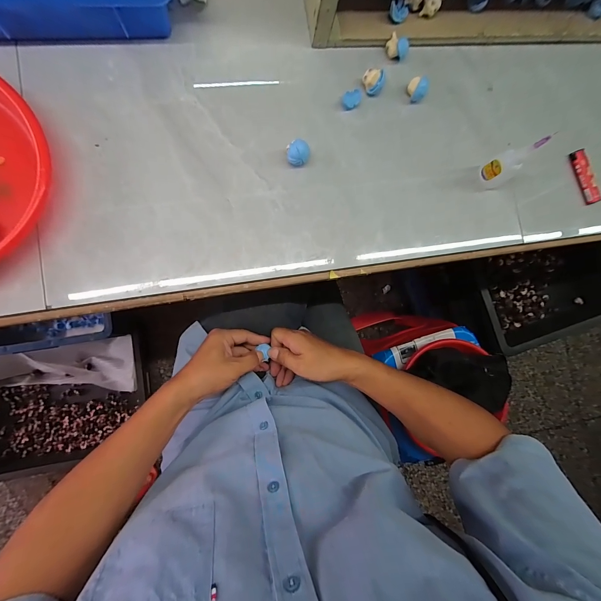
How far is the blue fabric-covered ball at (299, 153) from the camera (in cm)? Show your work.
Opposite edges: (298, 138), (298, 167)
Actual size ≈ 3.5 cm
Size in the image = 167 - 138 = 29 px
Focal length ≈ 290 px
Distance from the camera = focal length · actual size / size in the image = 290 · 3.5 / 29 = 35.0 cm
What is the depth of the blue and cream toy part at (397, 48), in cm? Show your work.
Opposite edges: (404, 37), (390, 59)
Actual size ≈ 3.5 cm
Size in the image = √((404 - 390)² + (59 - 37)²) = 26 px
Distance from the camera = focal length · actual size / size in the image = 290 · 3.5 / 26 = 39.0 cm
